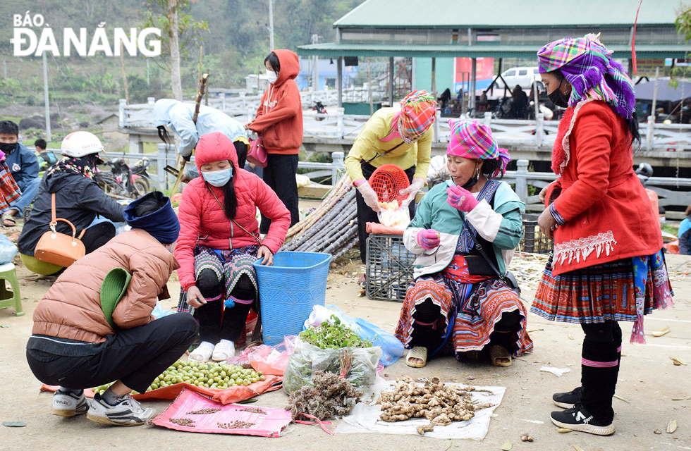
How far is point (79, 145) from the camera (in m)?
5.65
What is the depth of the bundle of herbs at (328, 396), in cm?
329.1
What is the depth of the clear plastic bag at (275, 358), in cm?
402.7
